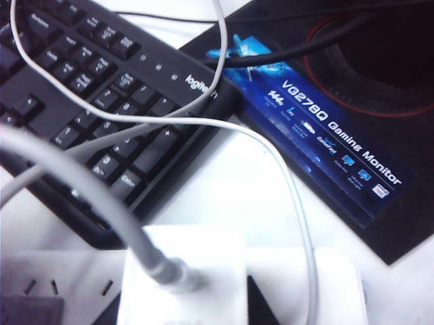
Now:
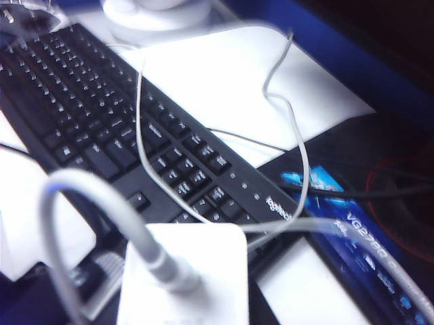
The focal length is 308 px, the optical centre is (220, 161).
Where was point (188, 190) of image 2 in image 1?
[88, 82]
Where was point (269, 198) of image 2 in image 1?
[189, 75]
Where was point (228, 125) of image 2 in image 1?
[140, 8]
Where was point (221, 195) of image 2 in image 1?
[130, 81]
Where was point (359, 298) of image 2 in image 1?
[299, 165]
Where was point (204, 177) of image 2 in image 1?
[107, 64]
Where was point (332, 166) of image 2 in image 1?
[265, 34]
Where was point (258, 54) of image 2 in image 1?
out of view
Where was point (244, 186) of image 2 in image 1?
[158, 67]
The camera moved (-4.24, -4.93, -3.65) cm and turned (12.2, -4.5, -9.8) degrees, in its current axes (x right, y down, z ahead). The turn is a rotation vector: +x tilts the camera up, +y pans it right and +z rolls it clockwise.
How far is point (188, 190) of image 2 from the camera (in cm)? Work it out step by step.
In image 1: (88, 82)
Lens distortion: small
Without the rotation = (88, 82) rotated by (-12.2, 4.5, 9.8) degrees = (129, 132)
Disparity in x = 129 - 188 = -59 px
Pixels from centre = 129 - 220 = -91 px
Depth = (focal length * move right - pixels from centre * move ahead) / disparity = (308 * (-4.24) - (-91) * (-3.65)) / (-59) = (-1305.92 - 332.15) / (-59) = -1638.07 / (-59) = 27.8 cm
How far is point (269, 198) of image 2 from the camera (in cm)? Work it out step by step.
In image 1: (189, 75)
Lens distortion: small
Without the rotation = (189, 75) rotated by (-12.2, 4.5, 9.8) degrees = (223, 141)
Disparity in y = 141 - 198 = -57 px
Pixels from centre = 141 - 161 = -20 px
Depth = (focal length * move down - pixels from centre * move ahead) / disparity = (308 * (-4.93) - (-20) * (-3.65)) / (-57) = (-1518.44 - 73) / (-57) = -1591.44 / (-57) = 27.9 cm
